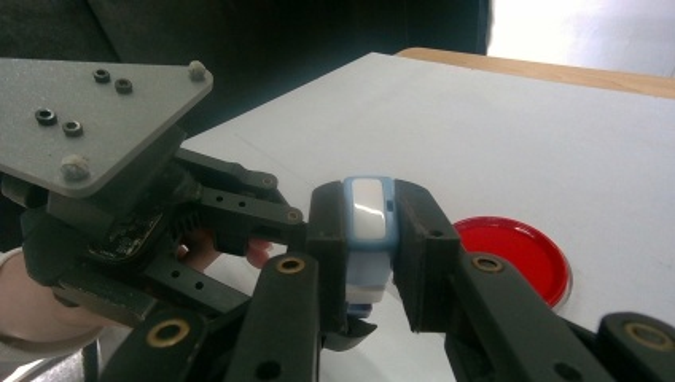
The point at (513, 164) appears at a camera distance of 29.7 centimetres.
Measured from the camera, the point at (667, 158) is 26.6 centimetres away.
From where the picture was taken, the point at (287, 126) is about 43.8 centimetres away.
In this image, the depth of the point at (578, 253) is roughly 21.7 centimetres.
